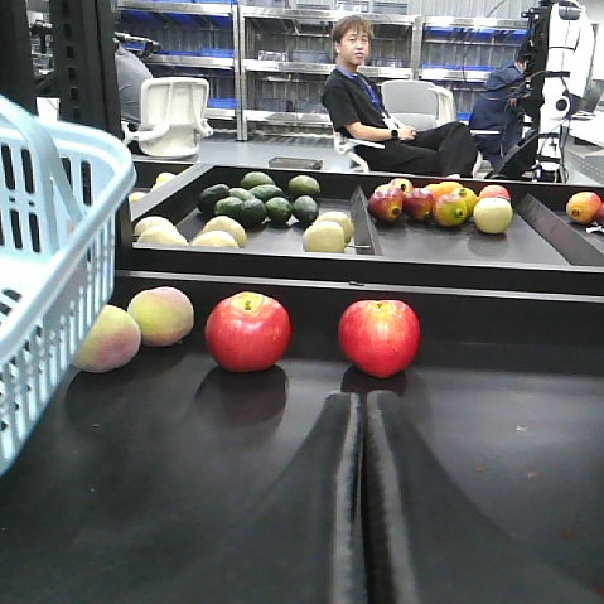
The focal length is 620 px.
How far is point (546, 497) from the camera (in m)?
0.554
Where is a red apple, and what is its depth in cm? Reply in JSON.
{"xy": [380, 331], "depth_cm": 71.1}
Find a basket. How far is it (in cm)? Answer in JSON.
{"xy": [29, 211], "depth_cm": 54.4}
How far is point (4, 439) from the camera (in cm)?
40.2
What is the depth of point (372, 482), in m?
0.096
